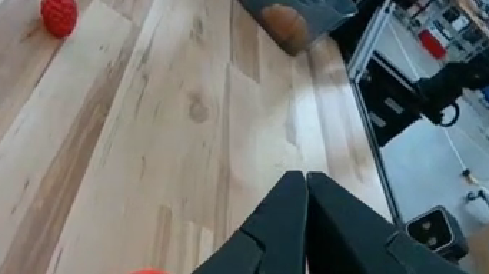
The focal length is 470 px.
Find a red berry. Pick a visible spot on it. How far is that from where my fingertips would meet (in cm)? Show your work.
Where the fingertips would meet: at (313, 196), depth ≈ 11.0 cm
Red berry: at (59, 4), depth ≈ 30.3 cm
Ahead = object depth - fingertip depth = 30.3 - 11.0 = 19.3 cm
Right of the fingertips ≈ -14.9 cm
Down from the fingertips ≈ -9.2 cm
Straight-line distance = √(ahead² + right² + down²) = √(19.3² + (-14.9)² + (-9.2)²) = 26.1 cm
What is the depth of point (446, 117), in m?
0.941
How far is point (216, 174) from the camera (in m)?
0.335
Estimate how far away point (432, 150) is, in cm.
402.8
